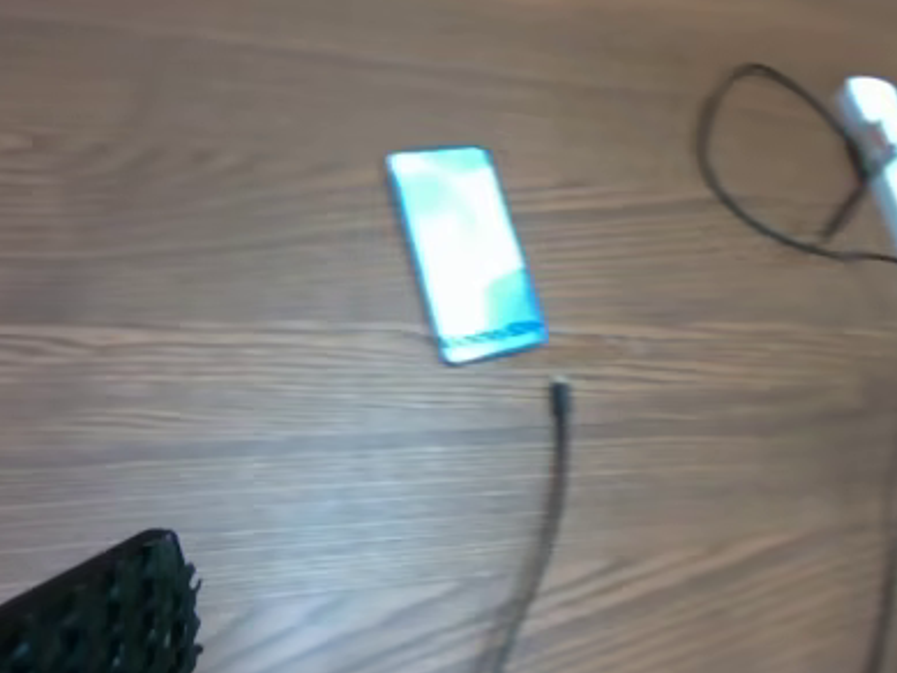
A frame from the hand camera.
hand lateral shift for the phone (cm): 6.9 left
the phone camera range (cm): 52.6
